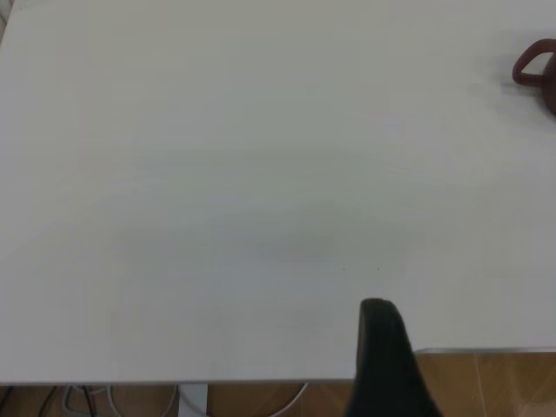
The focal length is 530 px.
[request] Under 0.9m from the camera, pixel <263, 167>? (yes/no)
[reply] yes
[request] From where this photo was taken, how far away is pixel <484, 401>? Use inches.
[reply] about 50.9in
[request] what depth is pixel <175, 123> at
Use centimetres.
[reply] about 57.8cm
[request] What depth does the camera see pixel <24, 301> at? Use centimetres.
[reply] about 49.3cm
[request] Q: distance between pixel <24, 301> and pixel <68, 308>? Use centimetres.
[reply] about 4.2cm
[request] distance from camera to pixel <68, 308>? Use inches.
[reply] about 19.3in
